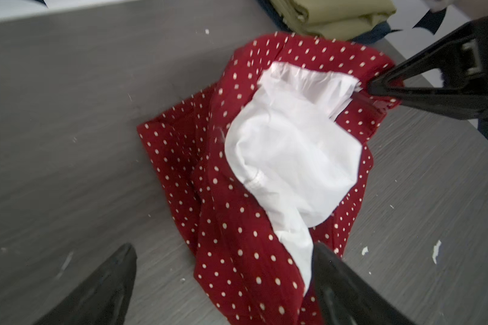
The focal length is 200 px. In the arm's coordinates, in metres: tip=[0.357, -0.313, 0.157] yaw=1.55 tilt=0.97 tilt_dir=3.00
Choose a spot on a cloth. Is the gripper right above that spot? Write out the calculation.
Cloth: at (332, 2)
Going straight down, the gripper lands at: (195, 257)
Gap right in the picture ~ 0.212 m
Gap up in the picture ~ 0.360 m
Picture right, in the arm's axes = (cos(yaw), sin(yaw)) = (cos(1.55), sin(1.55)) = (0.021, 1.000)
Picture up, in the arm's axes = (-sin(yaw), cos(yaw)) = (-1.000, 0.021)
Move = gap right * picture right + gap up * picture up = 0.212 * (0.021, 1.000) + 0.360 * (-1.000, 0.021) = (-0.356, 0.220) m
Goal = tip + move = (0.357, -0.313) + (-0.356, 0.220) = (0.001, -0.093) m
Distance to move = sqrt((-0.356)**2 + 0.220**2) = 0.418 m
Lined up (within 0.02 m)? 0.418 >= 0.02, so no
